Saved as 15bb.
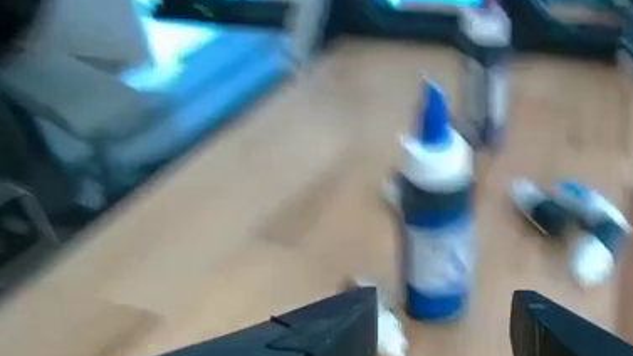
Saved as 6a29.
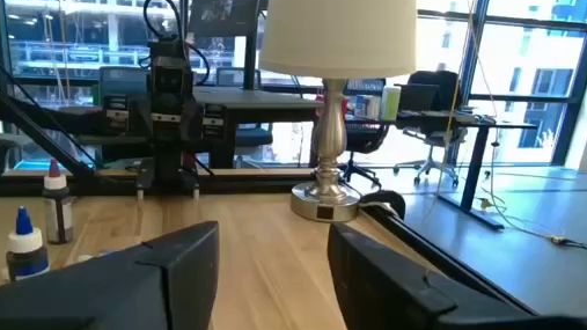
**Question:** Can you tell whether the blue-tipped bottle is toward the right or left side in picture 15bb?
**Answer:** right

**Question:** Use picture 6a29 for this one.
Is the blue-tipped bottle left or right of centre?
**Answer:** left

